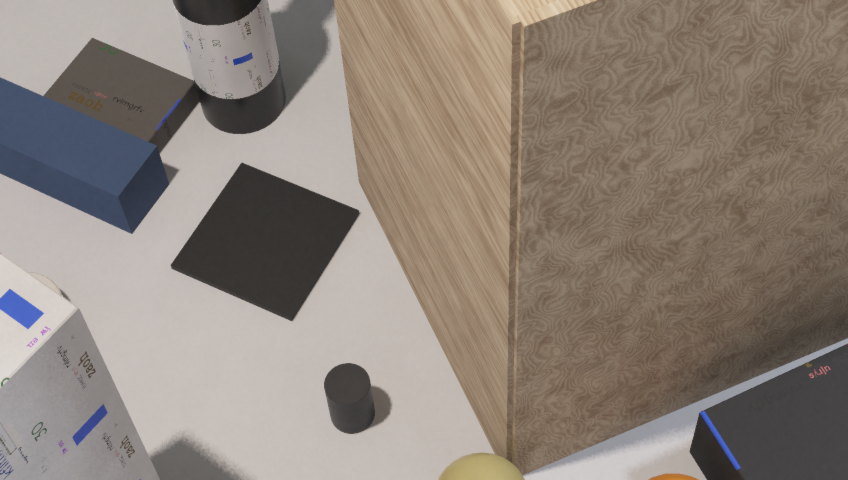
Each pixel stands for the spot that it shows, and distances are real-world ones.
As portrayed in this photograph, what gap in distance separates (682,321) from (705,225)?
9.5 centimetres

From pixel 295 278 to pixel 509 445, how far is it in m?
0.20

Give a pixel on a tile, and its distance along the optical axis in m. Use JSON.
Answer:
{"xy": [265, 241], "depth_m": 0.989}

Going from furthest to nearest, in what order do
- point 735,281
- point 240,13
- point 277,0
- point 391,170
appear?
point 277,0
point 240,13
point 391,170
point 735,281

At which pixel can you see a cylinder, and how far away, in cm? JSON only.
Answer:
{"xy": [349, 398], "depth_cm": 88.4}

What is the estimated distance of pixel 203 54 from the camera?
975mm

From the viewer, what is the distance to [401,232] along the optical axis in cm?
93.2

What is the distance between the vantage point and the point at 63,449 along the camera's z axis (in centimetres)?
71.4

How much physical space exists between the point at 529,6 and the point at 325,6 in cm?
56.7

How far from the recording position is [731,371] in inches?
35.53

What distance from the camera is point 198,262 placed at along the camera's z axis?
982 millimetres

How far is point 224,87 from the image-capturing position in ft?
3.28

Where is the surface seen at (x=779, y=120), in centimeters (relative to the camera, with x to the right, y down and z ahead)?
(16.2, -5.4, 68.2)

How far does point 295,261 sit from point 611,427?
23.5 cm

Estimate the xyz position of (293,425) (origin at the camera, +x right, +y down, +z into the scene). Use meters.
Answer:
(-0.080, 0.114, 0.922)

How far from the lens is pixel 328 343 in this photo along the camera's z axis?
95.1 centimetres

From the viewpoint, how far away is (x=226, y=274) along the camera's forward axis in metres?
0.98

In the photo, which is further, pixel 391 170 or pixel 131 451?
pixel 391 170

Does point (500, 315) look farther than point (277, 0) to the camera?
No
